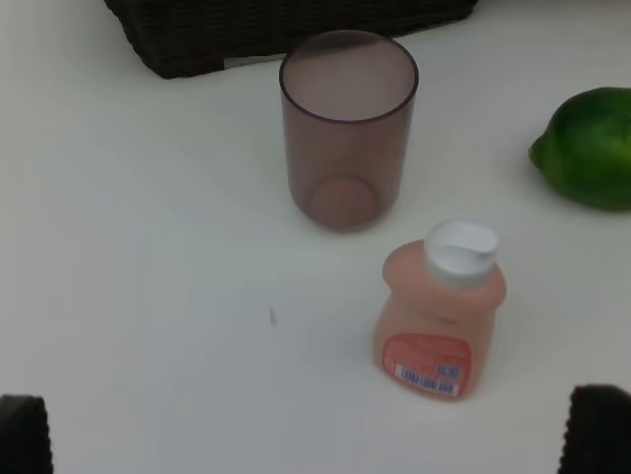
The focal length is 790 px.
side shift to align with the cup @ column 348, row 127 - 2.8 centimetres to the right
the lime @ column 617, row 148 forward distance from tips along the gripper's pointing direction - 30.0 centimetres
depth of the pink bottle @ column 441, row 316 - 33.1 centimetres
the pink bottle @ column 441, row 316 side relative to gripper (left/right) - right
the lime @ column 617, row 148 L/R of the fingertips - right
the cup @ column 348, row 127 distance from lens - 37.3 centimetres
